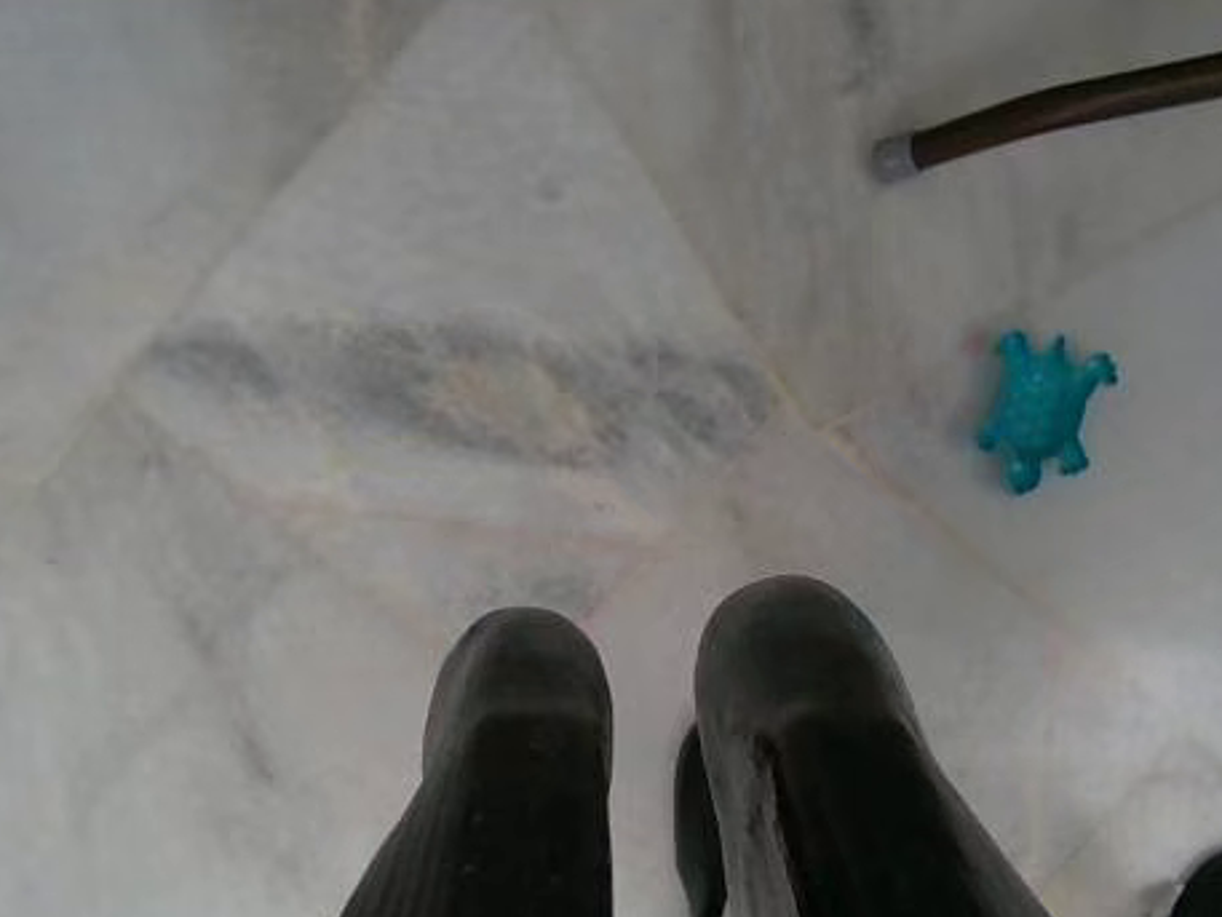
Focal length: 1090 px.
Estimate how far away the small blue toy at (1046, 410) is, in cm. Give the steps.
Real size: about 9.0 cm
Opposite edges: (1028, 490), (1063, 337)
Size in the image = sqrt((1063 - 1028)^2 + (490 - 337)^2) = 157 px
Distance = focal length * real size / size in the image = 1090 * 9.0 / 157 = 62.5 cm
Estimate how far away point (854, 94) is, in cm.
64.3
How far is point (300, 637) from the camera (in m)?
0.66
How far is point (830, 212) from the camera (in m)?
0.64
